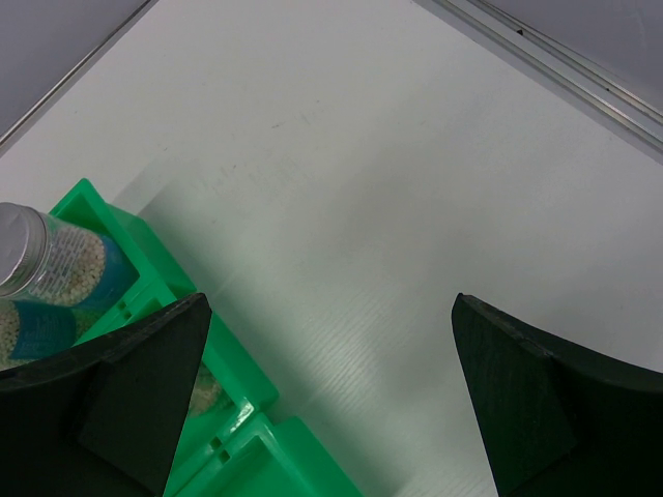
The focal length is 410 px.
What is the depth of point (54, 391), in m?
0.070
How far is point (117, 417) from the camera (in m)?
0.089
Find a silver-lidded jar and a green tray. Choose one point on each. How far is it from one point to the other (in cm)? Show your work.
Silver-lidded jar: at (56, 263), depth ≈ 25.5 cm
Green tray: at (242, 444), depth ≈ 24.9 cm
Difference across the image ≈ 16.3 cm
Depth difference = 25.5 - 24.9 = 0.6 cm
Straight-line distance = √(difference across the image² + depth difference²) = √(16.3² + 0.6²) = 16.3 cm
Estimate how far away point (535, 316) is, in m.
0.298
